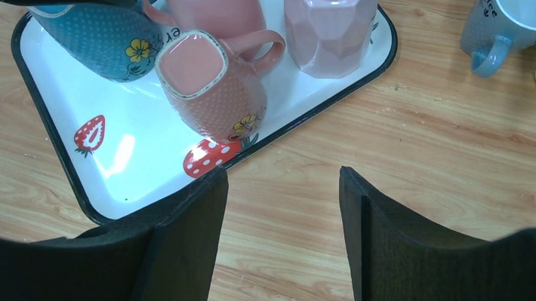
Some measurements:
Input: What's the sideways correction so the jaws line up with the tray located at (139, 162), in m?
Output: 0.152 meters to the left
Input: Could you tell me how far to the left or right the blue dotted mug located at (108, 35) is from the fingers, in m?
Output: 0.158 meters to the left
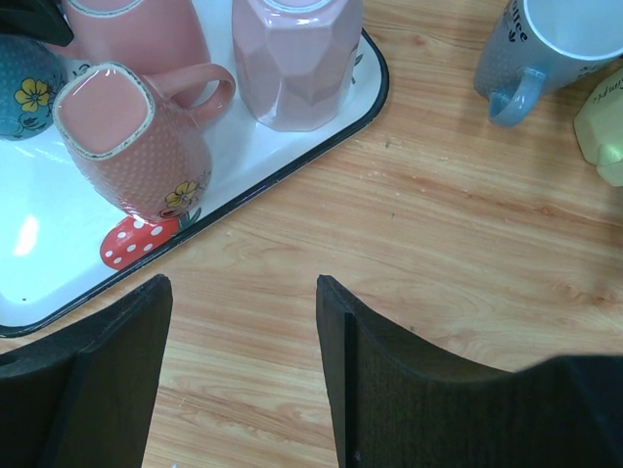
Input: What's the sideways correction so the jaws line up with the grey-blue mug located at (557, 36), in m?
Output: 0.179 meters to the right
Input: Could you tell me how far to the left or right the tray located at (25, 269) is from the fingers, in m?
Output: 0.168 meters to the left
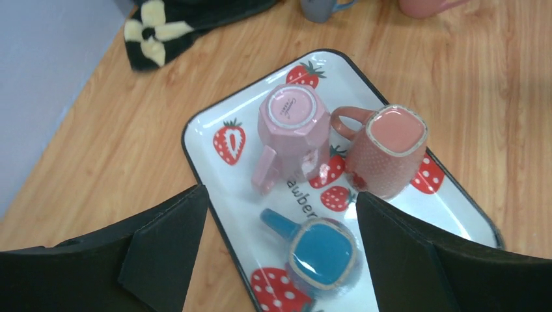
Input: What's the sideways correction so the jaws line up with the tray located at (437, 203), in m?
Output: 0.182 meters to the right
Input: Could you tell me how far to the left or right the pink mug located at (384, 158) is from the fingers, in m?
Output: 0.094 meters to the right
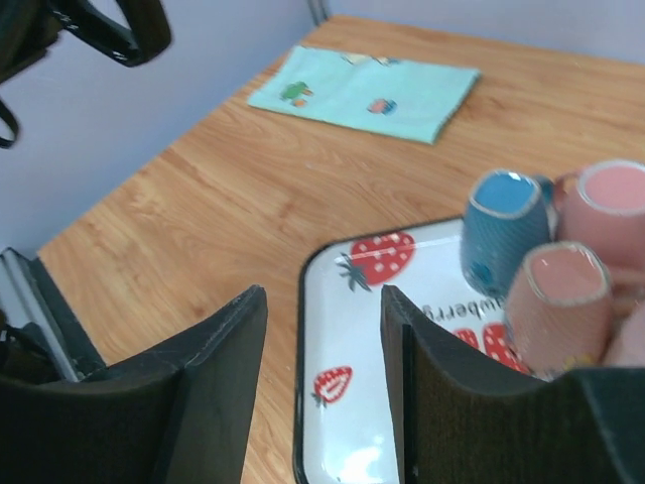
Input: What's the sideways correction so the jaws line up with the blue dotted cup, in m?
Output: 0.135 meters to the right
